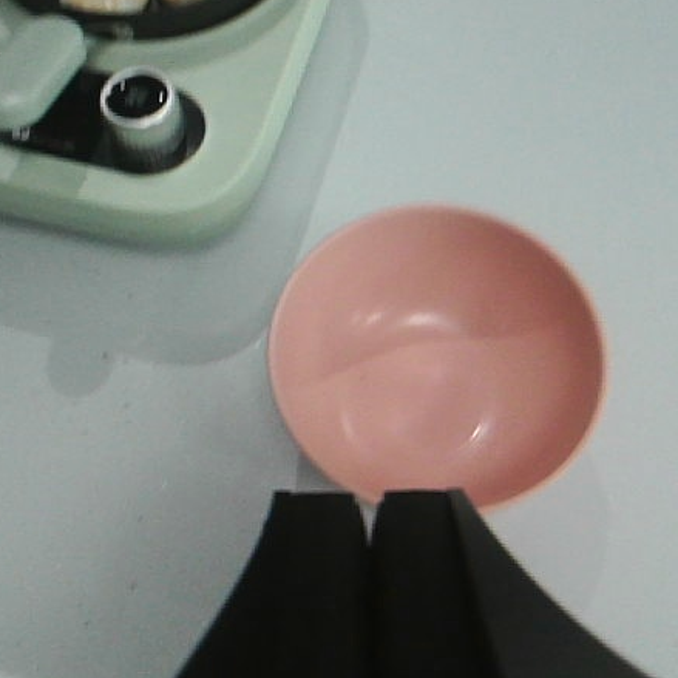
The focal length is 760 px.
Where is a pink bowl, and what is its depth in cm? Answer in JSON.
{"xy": [437, 349], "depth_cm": 33.9}
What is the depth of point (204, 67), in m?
0.364
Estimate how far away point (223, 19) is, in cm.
37.4
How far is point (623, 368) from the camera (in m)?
0.363
